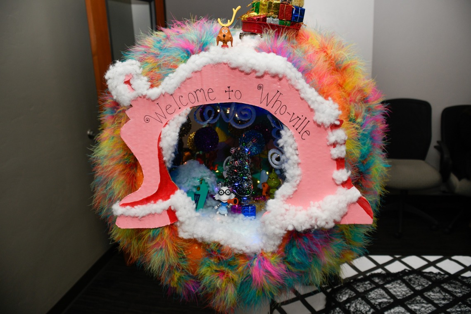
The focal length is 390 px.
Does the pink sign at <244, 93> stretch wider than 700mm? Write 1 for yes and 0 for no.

0

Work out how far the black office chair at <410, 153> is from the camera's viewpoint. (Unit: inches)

Depth: 92.2in.

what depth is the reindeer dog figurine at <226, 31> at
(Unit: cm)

Around 95.0cm.

